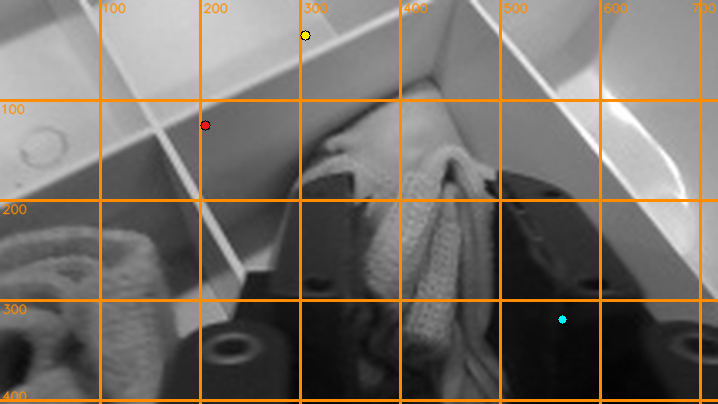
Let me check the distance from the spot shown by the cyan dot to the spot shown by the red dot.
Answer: It comes to 3 inches.
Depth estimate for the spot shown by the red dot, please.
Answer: It's 5 inches away.
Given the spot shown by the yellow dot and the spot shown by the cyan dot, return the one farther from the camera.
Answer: That's the spot shown by the yellow dot.
